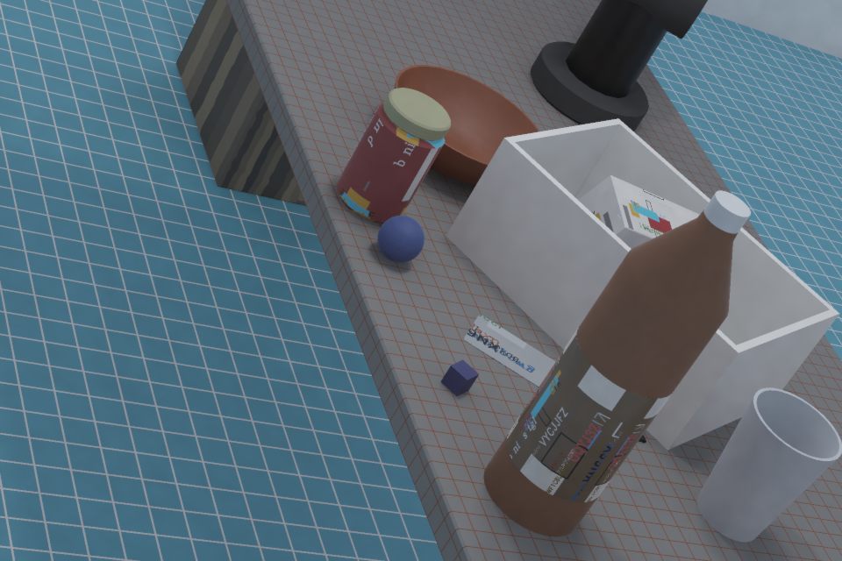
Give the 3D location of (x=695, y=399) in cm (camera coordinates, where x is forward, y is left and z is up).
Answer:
(164.5, -24.2, -10.5)

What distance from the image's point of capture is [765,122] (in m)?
4.34

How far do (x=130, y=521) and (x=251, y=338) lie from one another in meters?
0.48

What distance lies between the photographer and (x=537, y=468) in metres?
1.46

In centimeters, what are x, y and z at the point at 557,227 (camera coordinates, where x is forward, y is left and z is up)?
(170.7, -12.5, 4.8)

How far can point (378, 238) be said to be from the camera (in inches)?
66.66

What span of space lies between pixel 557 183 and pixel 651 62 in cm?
266.1

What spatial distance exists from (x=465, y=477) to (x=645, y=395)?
175 millimetres

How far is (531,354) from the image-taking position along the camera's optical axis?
66.51 inches

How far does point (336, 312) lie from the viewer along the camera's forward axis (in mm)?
2890

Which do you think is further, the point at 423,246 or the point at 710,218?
the point at 423,246

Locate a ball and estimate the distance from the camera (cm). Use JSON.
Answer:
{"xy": [401, 238], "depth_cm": 167.8}

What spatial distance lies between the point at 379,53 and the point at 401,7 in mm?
142

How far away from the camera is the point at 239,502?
7.991ft

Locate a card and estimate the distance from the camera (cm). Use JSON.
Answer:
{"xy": [509, 351], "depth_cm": 167.7}

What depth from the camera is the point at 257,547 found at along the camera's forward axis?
7.824 ft

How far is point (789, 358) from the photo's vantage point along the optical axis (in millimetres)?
1753

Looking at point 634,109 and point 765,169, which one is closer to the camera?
point 634,109

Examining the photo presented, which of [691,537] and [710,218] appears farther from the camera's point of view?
[691,537]
